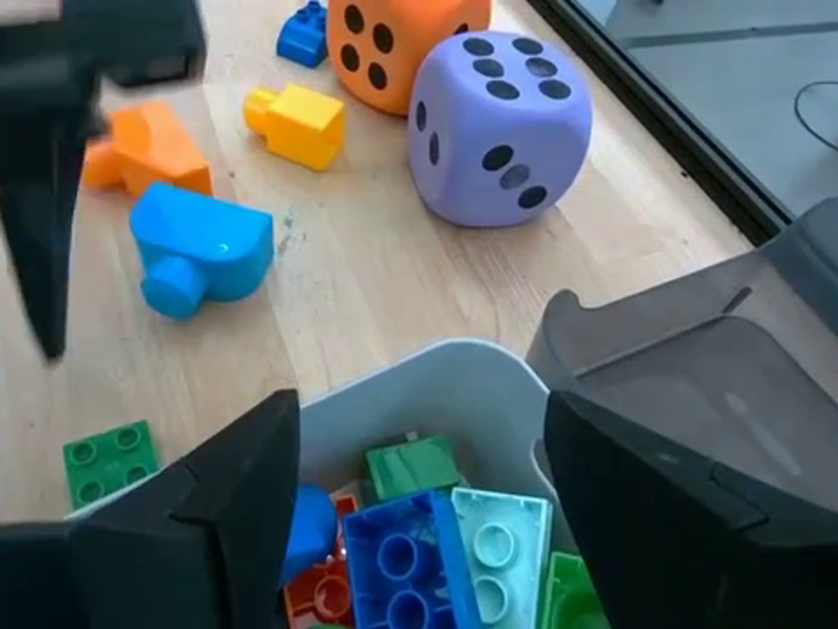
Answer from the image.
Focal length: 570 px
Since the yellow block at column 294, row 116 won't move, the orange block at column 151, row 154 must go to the right in the image to meet it.
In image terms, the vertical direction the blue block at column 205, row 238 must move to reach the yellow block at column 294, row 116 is up.
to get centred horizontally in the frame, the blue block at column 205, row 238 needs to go right.
